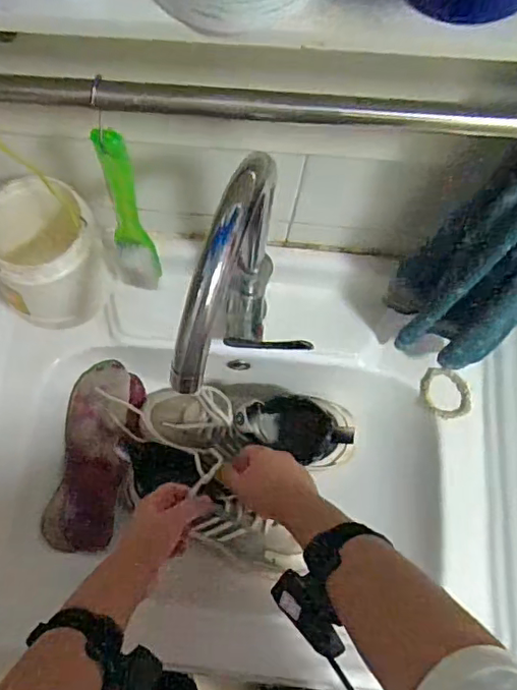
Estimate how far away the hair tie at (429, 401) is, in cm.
68.3
